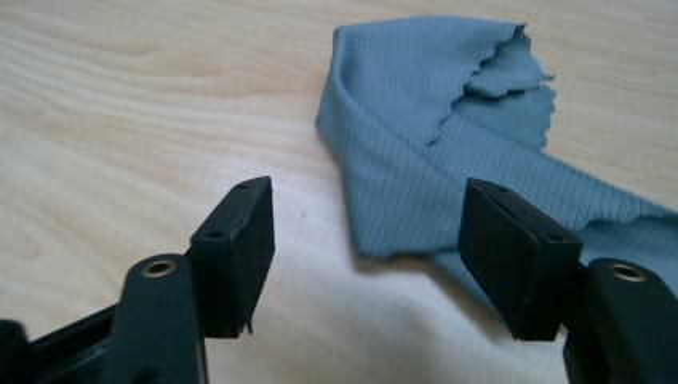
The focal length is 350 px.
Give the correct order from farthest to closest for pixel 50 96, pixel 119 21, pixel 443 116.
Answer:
pixel 119 21 > pixel 50 96 > pixel 443 116

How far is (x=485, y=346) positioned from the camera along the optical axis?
0.119m

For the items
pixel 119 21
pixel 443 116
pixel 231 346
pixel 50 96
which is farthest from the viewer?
pixel 119 21

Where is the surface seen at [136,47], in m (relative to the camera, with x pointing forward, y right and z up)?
(0.219, -0.128, 0.092)

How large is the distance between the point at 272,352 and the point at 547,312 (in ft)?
0.285

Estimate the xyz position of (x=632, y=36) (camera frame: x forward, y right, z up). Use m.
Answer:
(0.221, 0.188, 0.100)

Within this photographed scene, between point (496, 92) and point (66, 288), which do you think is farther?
point (496, 92)

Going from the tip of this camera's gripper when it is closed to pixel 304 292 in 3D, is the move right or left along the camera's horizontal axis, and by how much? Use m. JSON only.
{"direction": "left", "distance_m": 0.022}

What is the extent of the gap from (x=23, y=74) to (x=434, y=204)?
0.247 m

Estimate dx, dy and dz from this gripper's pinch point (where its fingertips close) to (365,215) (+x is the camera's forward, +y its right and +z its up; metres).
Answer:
(0.019, 0.001, -0.002)

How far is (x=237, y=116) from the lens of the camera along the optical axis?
0.602 ft

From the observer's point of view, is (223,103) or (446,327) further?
(223,103)

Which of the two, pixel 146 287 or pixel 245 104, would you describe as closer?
pixel 146 287

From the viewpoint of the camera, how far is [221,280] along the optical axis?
2.69 inches

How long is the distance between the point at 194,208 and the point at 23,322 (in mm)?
70

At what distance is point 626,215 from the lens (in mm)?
126

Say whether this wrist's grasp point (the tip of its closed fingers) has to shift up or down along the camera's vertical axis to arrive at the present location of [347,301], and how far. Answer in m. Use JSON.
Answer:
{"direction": "down", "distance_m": 0.034}

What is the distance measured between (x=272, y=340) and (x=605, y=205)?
133 millimetres

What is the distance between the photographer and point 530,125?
176 mm

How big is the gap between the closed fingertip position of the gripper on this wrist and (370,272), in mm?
33

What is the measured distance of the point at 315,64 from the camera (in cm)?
20.7

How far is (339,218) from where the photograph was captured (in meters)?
0.148

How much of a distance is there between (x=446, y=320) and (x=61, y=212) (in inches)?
6.58

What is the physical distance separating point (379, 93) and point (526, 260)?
0.121 m

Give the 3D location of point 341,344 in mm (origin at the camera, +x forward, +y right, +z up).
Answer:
(120, 1, -53)

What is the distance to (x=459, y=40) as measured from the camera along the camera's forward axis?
0.617 ft

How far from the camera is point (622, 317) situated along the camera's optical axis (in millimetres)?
53
